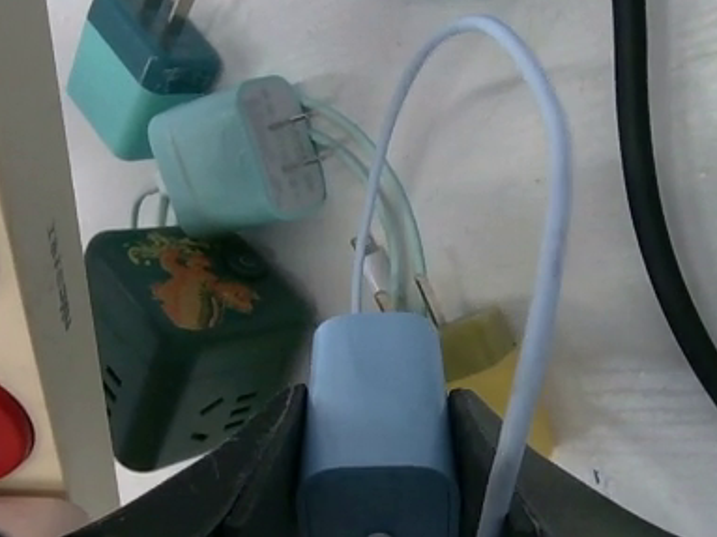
Tell me whether pixel [307, 72] is closer to the camera than pixel [42, 294].
Answer: no
Estimate depth: pixel [60, 453]. In centimetres, please. Tell me briefly.
Answer: Along the camera's viewing axis, pixel [60, 453] is 14.8cm out.
What's the distance from my viewpoint to pixel [246, 57]? In centimetres, please. Tell me briefly.
Answer: The camera sees pixel [246, 57] at a depth of 24.7cm.
distance from camera to pixel [601, 146]? In centimetres, please. Tell me briefly.
Answer: Looking through the camera, pixel [601, 146] is about 18.2cm away.
which one is more distant pixel [272, 255] or pixel [73, 238]
Tell me briefly.
Answer: Comparing pixel [272, 255] with pixel [73, 238], the object at greater depth is pixel [272, 255].
